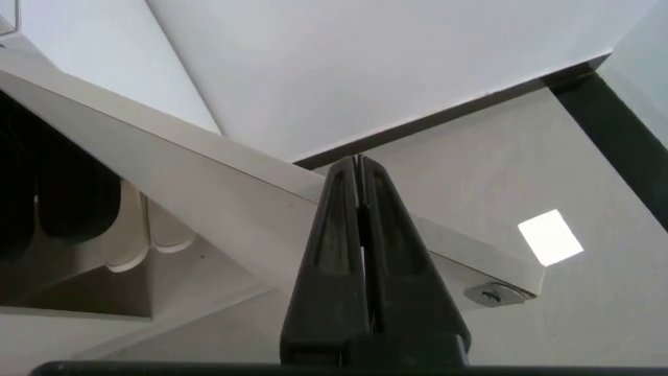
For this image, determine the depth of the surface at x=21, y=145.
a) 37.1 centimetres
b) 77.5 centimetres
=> a
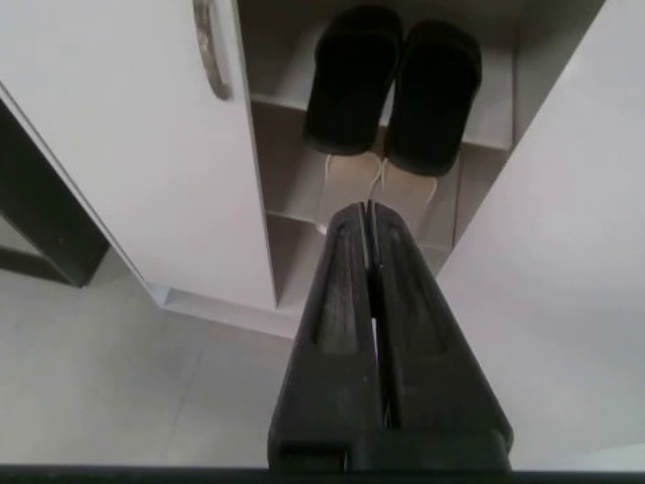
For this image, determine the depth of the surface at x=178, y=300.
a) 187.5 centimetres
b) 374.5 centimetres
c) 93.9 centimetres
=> c
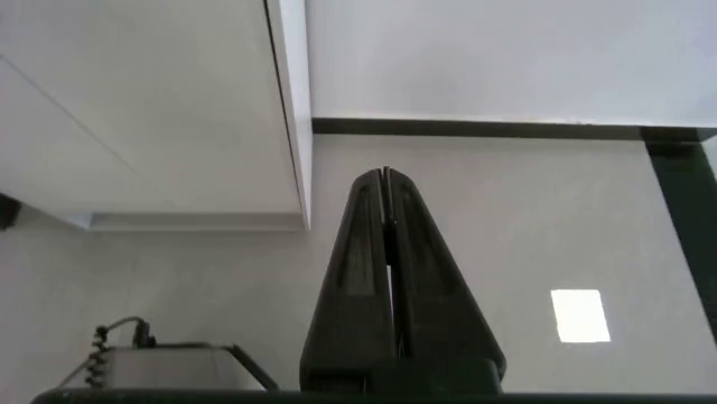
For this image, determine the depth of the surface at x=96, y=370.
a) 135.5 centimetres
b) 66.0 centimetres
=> b
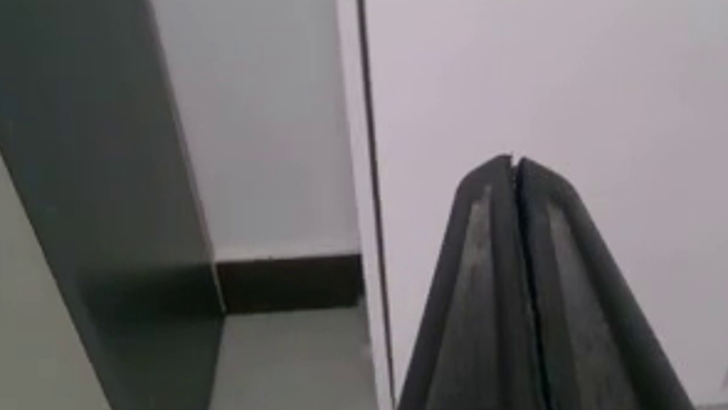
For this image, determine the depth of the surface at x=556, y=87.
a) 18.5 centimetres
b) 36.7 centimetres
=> b
